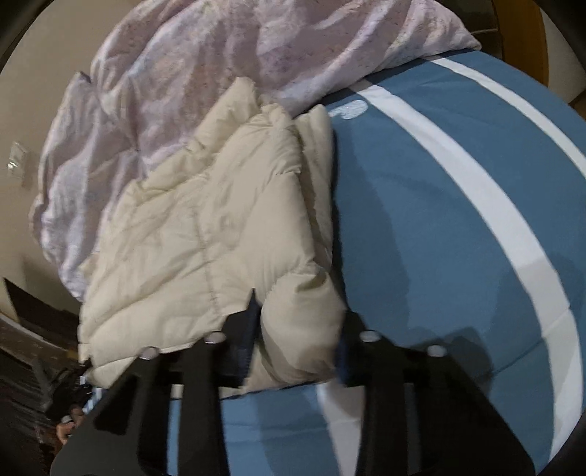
**Question:** What is the distance between the camera and the spot at pixel (142, 288)?
**Answer:** 15.8 cm.

**Question:** What is the distance between the camera and the spot at pixel (297, 100)?
**Answer:** 23.5 cm.

**Question:** What is the distance between the camera and the spot at pixel (308, 95)?
**Answer:** 22.8 cm.

**Question:** What is the distance between the camera and the spot at pixel (233, 213)?
**Answer:** 15.4 cm.

**Question:** What is the distance between the camera and the spot at pixel (138, 121)?
**Answer:** 25.9 cm.

**Question:** What is the distance between the camera and the spot at pixel (267, 328)?
**Answer:** 9.4 cm.

**Question:** Straight-line distance, the spot at pixel (138, 121) to the spot at pixel (142, 288)?
**Answer:** 27.3 cm.

